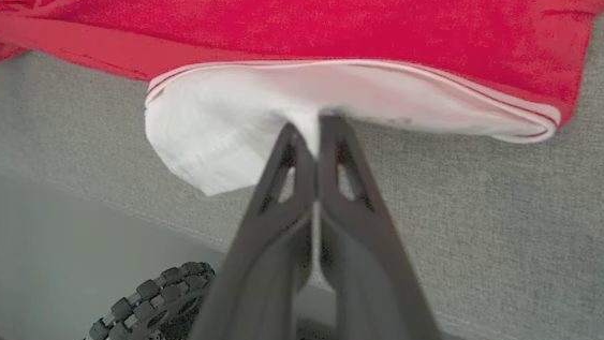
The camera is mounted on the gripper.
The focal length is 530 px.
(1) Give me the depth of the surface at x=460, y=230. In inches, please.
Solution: About 8.6 in
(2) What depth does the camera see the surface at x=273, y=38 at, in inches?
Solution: About 9.8 in
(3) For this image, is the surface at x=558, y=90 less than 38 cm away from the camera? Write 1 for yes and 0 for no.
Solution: 1
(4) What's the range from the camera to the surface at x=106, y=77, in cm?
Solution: About 32.2 cm
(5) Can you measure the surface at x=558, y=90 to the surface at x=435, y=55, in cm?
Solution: About 4.8 cm
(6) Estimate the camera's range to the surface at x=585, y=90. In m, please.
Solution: About 0.182 m
